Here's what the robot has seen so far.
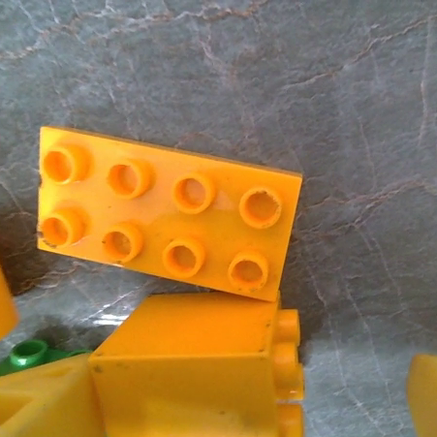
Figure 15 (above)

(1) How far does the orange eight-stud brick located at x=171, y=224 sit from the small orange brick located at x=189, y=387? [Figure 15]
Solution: 0.037 m
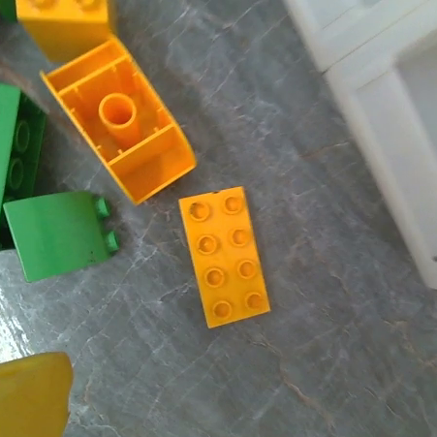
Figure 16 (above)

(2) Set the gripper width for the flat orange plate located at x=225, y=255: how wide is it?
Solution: 0.032 m
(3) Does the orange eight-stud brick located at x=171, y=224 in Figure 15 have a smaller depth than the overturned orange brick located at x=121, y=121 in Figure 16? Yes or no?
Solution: yes
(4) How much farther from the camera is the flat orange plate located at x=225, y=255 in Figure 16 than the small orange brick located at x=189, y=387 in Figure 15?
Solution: 0.107 m
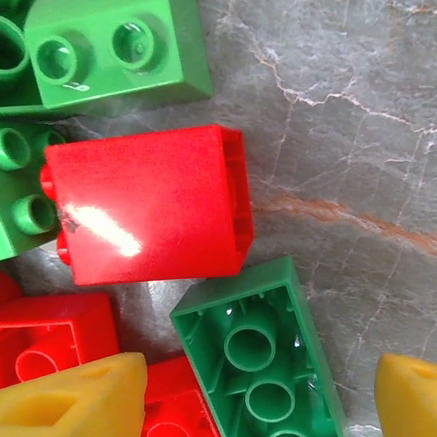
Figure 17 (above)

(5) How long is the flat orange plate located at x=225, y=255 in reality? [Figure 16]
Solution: 0.063 m
